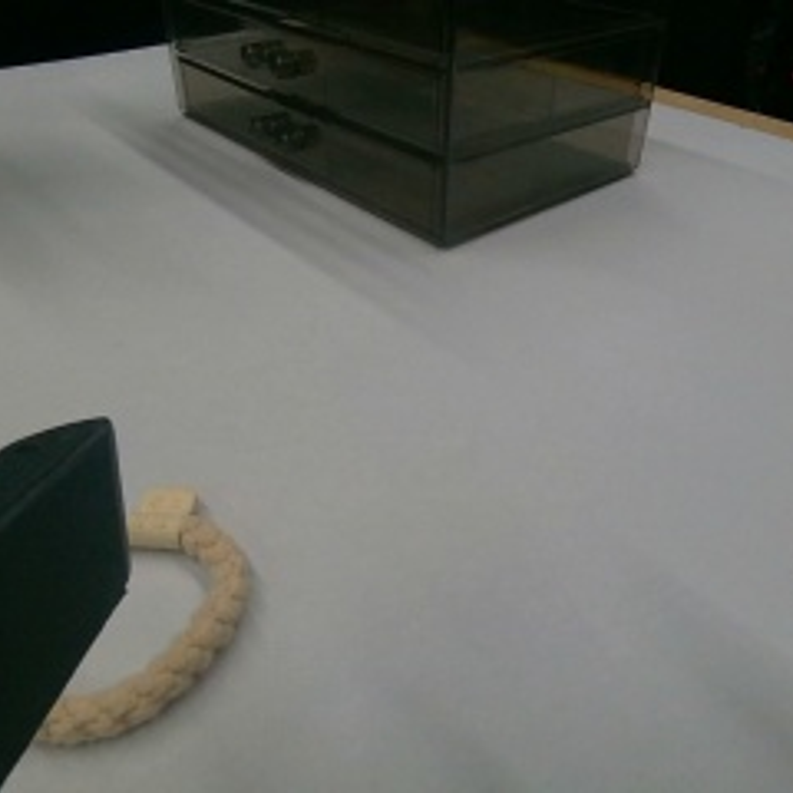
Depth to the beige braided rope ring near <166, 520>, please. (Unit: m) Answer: 0.168
